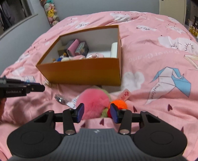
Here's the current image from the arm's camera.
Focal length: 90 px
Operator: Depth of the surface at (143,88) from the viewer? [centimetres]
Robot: 21.8
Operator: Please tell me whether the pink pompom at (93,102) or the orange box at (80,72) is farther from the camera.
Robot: orange box
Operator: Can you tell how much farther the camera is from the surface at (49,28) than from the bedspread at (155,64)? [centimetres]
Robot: 157.8
